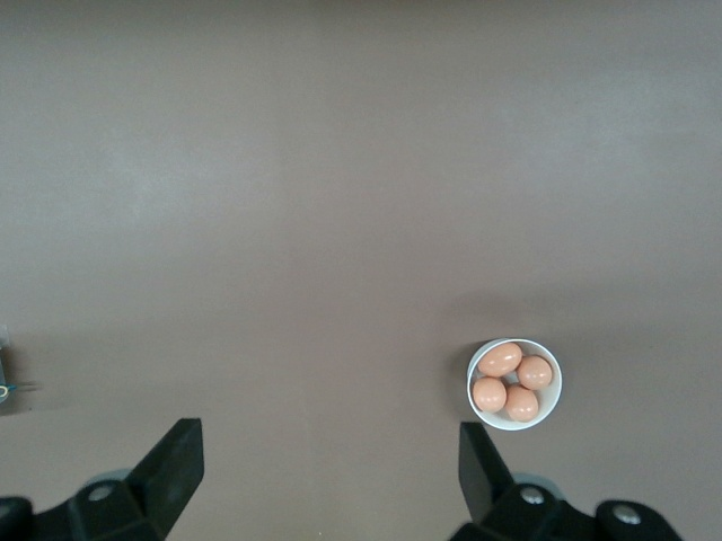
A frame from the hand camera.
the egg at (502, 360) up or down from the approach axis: Down
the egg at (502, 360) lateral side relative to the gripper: Right
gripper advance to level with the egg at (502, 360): 0.36 meters
